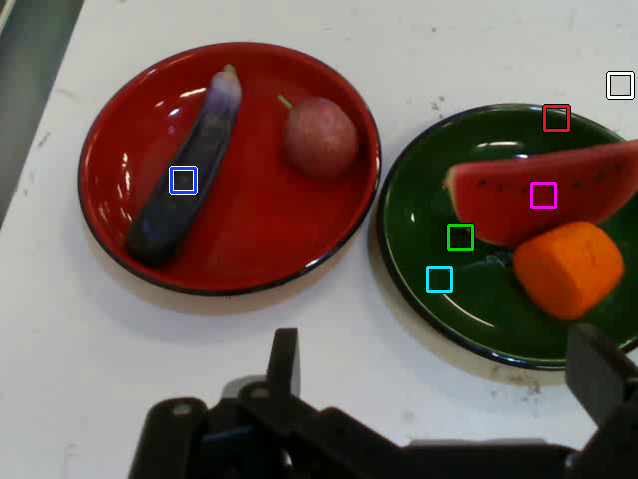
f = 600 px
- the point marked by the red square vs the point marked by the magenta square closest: the point marked by the magenta square
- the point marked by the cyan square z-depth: 453mm
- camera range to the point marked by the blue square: 468mm
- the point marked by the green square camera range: 471mm
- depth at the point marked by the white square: 539mm
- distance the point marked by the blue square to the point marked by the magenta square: 265mm
